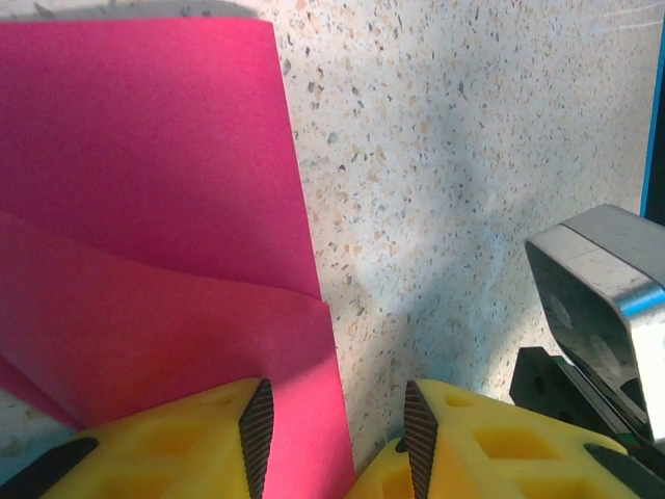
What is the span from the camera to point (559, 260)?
0.095 meters

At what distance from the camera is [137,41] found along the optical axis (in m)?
0.065

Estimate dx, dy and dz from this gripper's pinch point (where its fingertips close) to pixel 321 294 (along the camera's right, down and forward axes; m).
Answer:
(-0.004, -0.022, 0.014)

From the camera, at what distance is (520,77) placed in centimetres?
17.7

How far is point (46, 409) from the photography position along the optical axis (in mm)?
66

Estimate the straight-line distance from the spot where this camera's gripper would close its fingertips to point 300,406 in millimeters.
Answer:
16

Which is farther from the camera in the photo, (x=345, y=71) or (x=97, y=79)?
(x=345, y=71)

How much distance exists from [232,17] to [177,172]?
3.4 cm

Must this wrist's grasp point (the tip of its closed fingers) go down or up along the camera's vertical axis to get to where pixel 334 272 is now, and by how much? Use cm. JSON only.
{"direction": "up", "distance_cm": 2.8}

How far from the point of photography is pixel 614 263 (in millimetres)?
86

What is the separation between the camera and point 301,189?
0.097m

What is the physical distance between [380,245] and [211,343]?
0.198 feet

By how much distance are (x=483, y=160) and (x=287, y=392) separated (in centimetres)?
12.0

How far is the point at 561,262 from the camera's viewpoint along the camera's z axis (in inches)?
3.69

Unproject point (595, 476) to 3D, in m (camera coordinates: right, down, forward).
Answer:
(0.035, 0.030, 0.054)

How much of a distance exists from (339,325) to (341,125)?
5.5 centimetres

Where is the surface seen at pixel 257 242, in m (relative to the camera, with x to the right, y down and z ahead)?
(-0.016, -0.001, 0.088)

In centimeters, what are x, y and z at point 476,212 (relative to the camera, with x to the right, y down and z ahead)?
(5.9, -1.5, 16.5)

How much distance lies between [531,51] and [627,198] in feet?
0.916

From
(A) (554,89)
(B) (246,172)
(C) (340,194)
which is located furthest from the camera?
(A) (554,89)

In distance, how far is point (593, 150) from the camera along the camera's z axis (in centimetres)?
27.7

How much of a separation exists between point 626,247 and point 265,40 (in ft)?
0.293

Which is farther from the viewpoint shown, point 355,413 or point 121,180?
point 355,413

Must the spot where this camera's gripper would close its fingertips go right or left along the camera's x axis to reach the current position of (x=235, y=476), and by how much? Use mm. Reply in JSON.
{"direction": "left", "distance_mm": 18}

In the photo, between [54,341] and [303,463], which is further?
[303,463]

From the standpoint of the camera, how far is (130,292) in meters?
0.070

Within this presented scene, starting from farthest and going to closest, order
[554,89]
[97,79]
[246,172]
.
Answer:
[554,89] → [246,172] → [97,79]
